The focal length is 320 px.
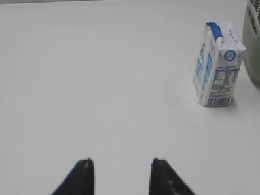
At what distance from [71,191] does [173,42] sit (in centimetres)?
52.0

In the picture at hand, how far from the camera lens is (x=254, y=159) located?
0.411 metres

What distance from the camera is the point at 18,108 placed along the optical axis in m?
0.455

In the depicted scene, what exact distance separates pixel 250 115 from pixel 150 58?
0.184 metres

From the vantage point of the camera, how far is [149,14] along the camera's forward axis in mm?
652

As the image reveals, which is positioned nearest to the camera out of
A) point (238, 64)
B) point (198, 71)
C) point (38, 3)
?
point (238, 64)

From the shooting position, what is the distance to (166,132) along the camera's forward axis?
1.426 ft

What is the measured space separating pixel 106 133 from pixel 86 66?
0.477 feet

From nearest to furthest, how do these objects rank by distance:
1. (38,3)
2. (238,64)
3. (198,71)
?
(238,64) → (198,71) → (38,3)

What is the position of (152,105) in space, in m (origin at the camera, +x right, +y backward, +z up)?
(0.033, -0.469, -0.012)

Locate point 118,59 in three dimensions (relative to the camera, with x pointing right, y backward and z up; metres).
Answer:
(-0.019, -0.541, 0.063)

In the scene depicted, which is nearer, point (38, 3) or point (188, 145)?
point (188, 145)

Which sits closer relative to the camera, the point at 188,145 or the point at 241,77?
the point at 188,145

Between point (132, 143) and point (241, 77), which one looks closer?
point (132, 143)

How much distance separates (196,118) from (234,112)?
0.056 m

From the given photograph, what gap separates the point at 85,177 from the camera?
0.101 meters

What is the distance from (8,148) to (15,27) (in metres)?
0.289

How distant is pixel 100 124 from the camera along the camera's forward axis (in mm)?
439

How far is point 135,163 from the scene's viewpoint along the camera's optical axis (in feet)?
1.301

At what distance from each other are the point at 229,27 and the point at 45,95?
27.2 centimetres

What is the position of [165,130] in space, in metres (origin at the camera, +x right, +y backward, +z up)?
(0.048, -0.436, -0.045)

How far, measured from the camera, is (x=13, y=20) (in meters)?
0.623

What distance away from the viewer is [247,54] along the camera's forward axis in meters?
0.506
